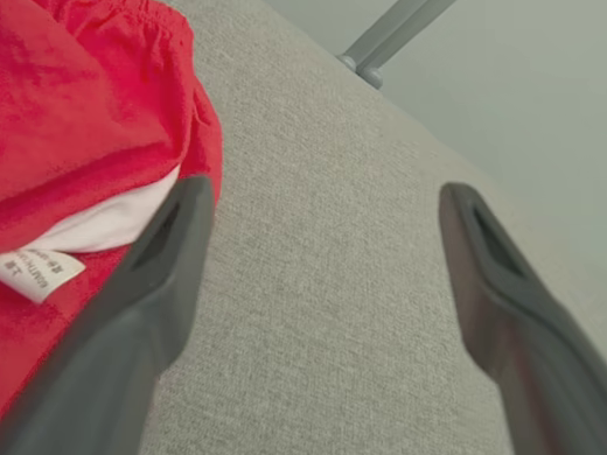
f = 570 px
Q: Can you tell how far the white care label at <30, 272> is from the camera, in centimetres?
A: about 15.3 centimetres
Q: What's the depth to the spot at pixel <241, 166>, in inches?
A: about 10.4 inches
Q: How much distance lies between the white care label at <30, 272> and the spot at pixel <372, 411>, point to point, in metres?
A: about 0.153 metres
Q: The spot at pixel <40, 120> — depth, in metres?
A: about 0.160 metres
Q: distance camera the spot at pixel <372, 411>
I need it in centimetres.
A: about 24.7 centimetres
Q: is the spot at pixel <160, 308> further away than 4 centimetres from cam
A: yep
